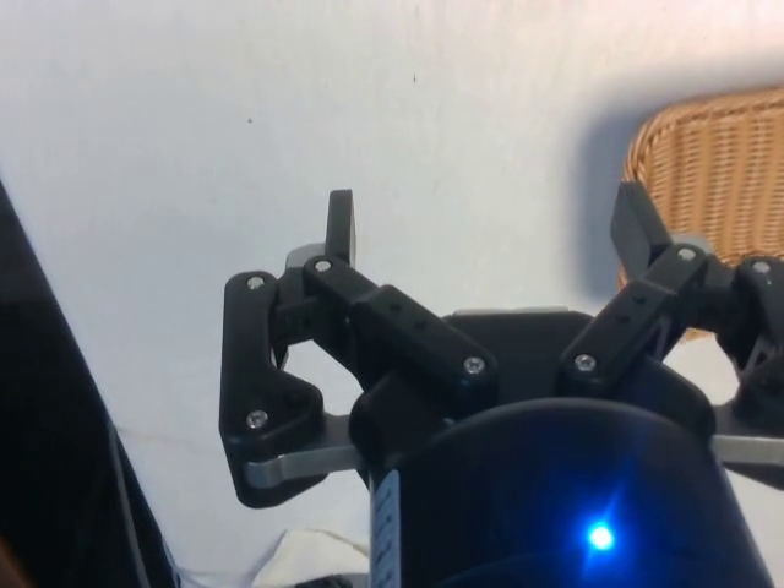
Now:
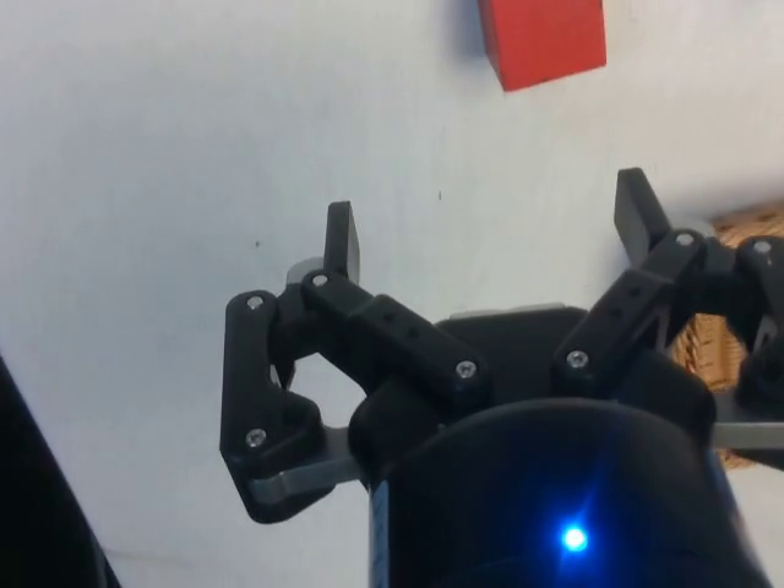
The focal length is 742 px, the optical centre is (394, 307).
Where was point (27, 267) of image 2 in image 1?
[45, 137]
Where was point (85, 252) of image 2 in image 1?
[96, 125]
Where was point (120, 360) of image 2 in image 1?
[128, 232]
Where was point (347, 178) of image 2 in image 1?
[331, 59]
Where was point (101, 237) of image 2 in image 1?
[111, 109]
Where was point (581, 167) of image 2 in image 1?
[542, 54]
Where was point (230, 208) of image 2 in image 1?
[226, 85]
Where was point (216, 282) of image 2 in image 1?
[213, 157]
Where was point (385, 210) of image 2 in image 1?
[365, 91]
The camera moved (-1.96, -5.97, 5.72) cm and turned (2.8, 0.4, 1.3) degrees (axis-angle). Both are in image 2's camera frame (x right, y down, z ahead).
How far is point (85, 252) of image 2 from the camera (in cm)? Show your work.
Match in image 1: (96, 125)
Lens distortion: small
Corrected for the turn = (96, 125) rotated by (-2.8, -0.4, -1.3) degrees = (90, 169)
Parallax in y = 169 - 252 = -83 px
Pixels from centre = 169 - 307 = -138 px
Depth = (focal length · move down - pixels from centre · move ahead) / parallax = (742 · (-5.97) - (-138) · 5.72) / (-83) = (-4429.74 - (-789.36)) / (-83) = -3640.38 / (-83) = 43.9 cm
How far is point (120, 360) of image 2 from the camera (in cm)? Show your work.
Match in image 1: (128, 232)
Lens distortion: small
Corrected for the turn = (128, 232) rotated by (-2.8, -0.4, -1.3) degrees = (122, 274)
Parallax in y = 274 - 360 = -86 px
Pixels from centre = 274 - 307 = -33 px
Depth = (focal length · move down - pixels from centre · move ahead) / parallax = (742 · (-5.97) - (-33) · 5.72) / (-86) = (-4429.74 - (-188.76)) / (-86) = -4240.98 / (-86) = 49.3 cm
